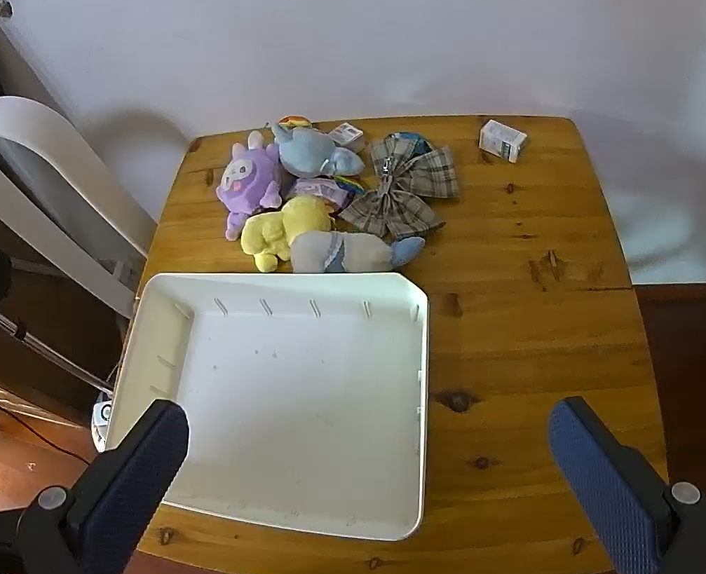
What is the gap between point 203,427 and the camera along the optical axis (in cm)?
46.1

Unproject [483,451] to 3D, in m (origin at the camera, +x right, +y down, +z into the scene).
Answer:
(0.132, 0.167, 0.414)

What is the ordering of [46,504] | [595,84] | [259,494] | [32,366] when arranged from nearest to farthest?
[46,504], [259,494], [595,84], [32,366]

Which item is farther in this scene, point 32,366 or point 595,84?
point 32,366

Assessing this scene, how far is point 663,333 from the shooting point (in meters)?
1.133

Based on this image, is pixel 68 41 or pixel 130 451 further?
pixel 68 41

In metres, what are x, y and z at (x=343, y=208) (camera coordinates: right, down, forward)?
(-0.012, -0.104, 0.582)

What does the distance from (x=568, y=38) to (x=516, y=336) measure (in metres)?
0.433

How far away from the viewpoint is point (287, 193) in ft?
1.962

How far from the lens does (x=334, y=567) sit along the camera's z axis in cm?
37.3

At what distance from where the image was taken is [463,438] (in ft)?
1.392

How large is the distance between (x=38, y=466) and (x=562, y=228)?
191.0cm

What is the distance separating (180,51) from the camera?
60.2cm

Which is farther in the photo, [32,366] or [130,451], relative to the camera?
[32,366]

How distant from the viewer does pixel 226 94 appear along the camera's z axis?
2.227 feet

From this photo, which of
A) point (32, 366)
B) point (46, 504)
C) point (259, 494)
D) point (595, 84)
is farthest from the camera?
point (32, 366)

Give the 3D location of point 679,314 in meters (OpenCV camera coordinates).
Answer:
(1.057, 0.094, 1.148)

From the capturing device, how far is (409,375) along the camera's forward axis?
0.458 m

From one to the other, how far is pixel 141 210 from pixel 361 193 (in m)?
0.372

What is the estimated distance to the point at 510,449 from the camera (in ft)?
1.343

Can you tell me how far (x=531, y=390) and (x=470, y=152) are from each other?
1.165 feet

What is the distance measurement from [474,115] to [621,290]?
1.184 ft

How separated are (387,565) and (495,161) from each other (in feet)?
1.755
